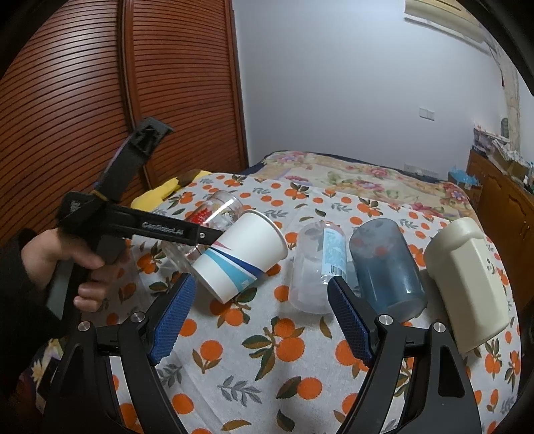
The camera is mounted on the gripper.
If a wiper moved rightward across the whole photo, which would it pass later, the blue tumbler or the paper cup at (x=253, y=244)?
the blue tumbler

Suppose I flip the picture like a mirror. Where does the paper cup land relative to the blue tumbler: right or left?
right

